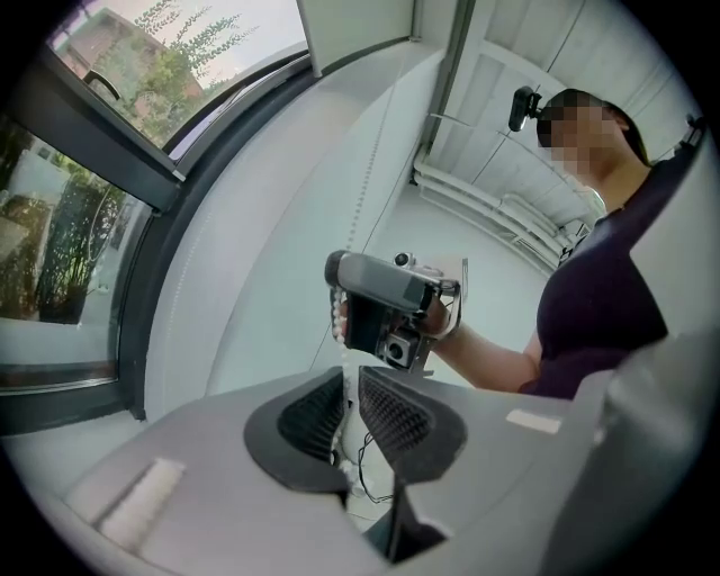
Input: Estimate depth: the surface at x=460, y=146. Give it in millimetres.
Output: about 1294 mm
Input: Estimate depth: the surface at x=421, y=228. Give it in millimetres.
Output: about 1856 mm
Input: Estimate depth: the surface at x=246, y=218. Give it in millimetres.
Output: about 251 mm
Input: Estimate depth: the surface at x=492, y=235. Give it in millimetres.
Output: about 1773 mm
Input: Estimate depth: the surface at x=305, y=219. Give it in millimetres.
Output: about 307 mm
